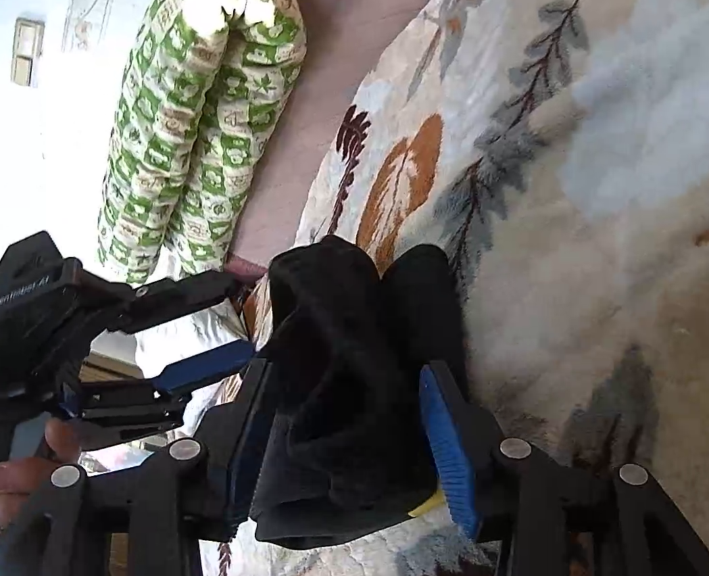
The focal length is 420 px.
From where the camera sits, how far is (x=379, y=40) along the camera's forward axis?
41.0 centimetres

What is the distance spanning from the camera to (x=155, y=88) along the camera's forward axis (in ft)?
1.174

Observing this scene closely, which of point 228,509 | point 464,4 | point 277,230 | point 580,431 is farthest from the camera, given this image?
point 277,230

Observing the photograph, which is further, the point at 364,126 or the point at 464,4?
the point at 364,126

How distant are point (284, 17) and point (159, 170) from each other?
227mm

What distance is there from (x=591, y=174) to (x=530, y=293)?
53mm

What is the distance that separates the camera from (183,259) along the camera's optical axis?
0.622 metres

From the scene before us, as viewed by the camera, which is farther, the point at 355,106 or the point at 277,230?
the point at 277,230

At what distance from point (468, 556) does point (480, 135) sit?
0.212 meters

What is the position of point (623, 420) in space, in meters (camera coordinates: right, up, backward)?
(0.081, -0.041, -0.101)

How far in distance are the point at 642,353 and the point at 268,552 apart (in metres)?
0.363

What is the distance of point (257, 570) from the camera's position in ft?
1.109

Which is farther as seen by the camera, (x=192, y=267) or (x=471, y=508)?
(x=192, y=267)

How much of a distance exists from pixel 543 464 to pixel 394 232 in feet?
0.751

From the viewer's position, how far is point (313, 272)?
0.191 m

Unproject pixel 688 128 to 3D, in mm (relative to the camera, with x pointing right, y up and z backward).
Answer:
(109, 49, -95)

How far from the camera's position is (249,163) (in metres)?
0.486

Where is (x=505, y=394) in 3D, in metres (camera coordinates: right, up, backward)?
(0.060, -0.043, -0.154)

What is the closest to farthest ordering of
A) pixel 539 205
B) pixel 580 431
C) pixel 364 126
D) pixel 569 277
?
pixel 580 431, pixel 569 277, pixel 539 205, pixel 364 126

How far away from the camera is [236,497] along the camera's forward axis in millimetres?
73

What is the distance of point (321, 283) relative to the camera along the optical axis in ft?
0.608

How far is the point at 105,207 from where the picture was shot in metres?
0.491

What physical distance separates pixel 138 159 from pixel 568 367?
476 millimetres
